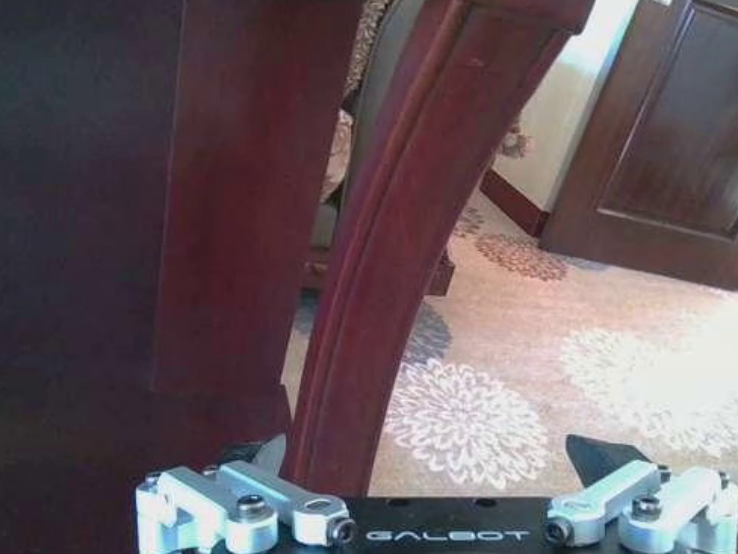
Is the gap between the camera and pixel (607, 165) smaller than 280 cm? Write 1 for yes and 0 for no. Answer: 1
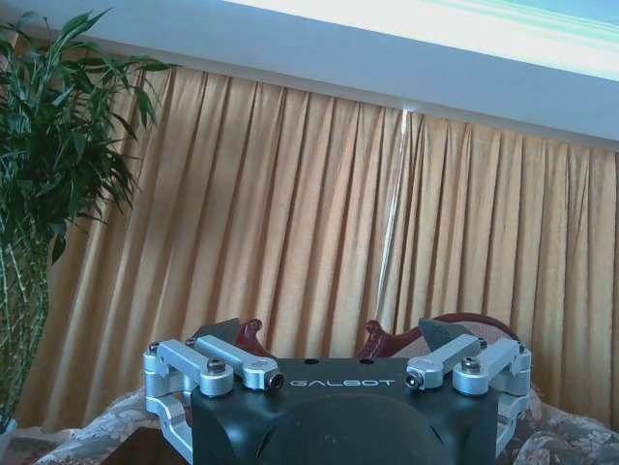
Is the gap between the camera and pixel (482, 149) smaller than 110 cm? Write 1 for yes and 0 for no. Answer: 0
